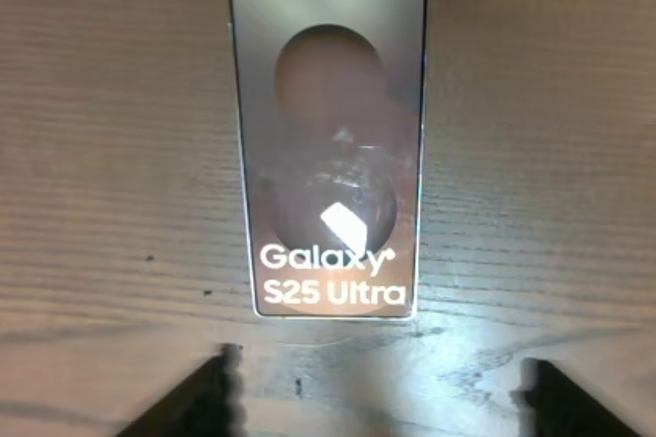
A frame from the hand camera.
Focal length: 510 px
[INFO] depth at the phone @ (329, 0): 0.196 m
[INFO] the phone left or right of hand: left
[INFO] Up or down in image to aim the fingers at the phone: up
